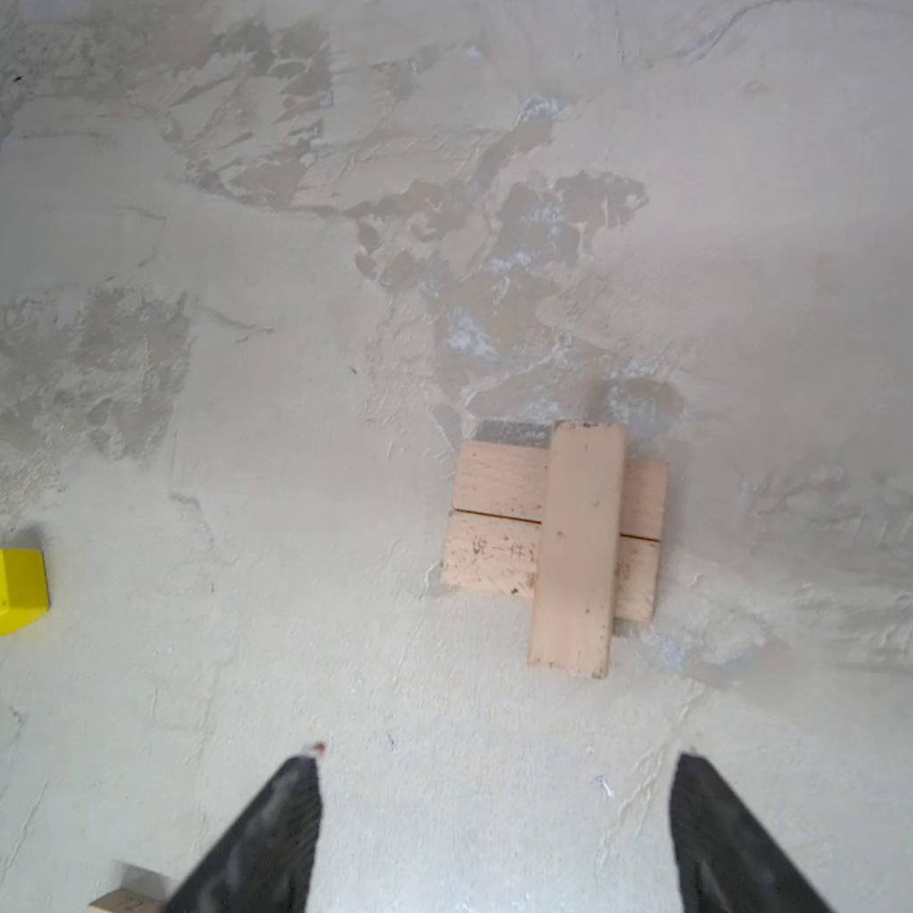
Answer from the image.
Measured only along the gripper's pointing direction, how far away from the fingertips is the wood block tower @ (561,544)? 9.8 centimetres
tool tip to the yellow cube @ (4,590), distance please 27.2 centimetres
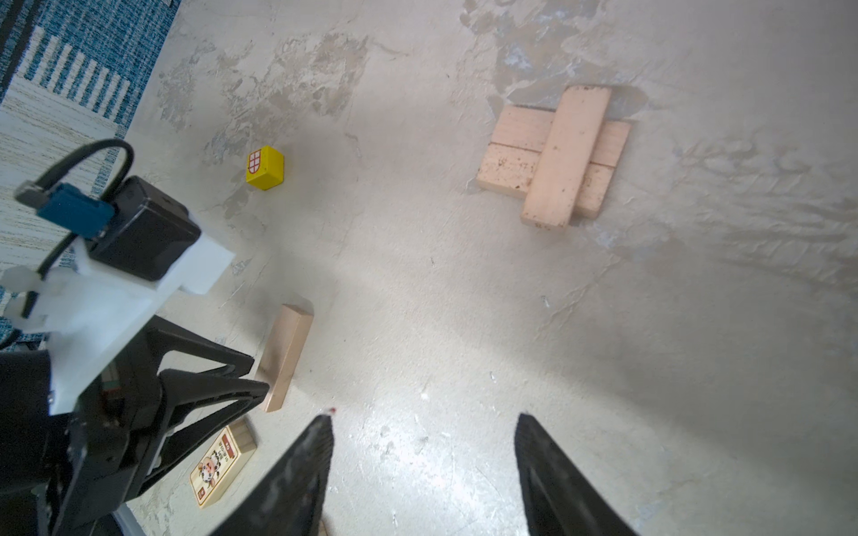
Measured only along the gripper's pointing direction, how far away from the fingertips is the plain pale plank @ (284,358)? 11.8 centimetres
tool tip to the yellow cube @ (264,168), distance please 27.0 centimetres
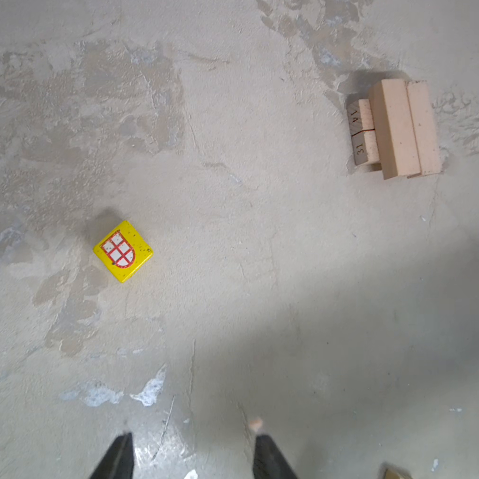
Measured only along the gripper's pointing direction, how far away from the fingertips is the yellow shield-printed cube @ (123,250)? 12.3 centimetres
